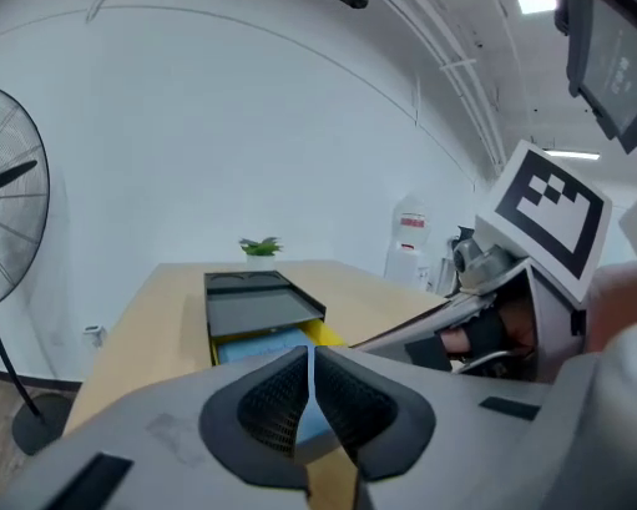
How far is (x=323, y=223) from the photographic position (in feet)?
3.688

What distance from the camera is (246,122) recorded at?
0.766 metres

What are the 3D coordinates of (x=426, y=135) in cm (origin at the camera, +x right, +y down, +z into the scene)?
(117.2, -127.5, 167.8)

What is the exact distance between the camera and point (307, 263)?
1034mm

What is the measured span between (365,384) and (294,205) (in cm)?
100.0

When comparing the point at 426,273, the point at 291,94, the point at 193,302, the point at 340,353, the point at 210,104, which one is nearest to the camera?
the point at 340,353

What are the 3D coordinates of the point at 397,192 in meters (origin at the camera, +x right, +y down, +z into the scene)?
(0.662, -0.522, 1.489)

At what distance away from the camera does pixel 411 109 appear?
148.5 cm

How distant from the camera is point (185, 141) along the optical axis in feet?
2.089

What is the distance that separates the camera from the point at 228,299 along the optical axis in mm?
328

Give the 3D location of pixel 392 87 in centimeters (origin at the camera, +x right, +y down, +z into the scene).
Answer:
(66.6, -146.8, 128.7)

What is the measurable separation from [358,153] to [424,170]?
0.989 metres

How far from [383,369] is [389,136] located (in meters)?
1.713

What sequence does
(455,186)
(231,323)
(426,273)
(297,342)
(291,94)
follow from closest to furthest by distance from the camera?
1. (231,323)
2. (297,342)
3. (291,94)
4. (426,273)
5. (455,186)

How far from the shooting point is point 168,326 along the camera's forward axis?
11.46 inches

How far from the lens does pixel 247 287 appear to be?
1.233ft

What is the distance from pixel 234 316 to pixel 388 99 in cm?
187.7

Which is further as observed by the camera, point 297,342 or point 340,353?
point 297,342

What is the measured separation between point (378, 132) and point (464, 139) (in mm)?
2466

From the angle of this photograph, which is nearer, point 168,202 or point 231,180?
point 168,202

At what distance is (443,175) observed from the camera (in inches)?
78.22

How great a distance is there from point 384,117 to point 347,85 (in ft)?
1.361

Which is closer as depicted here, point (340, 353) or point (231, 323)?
point (340, 353)
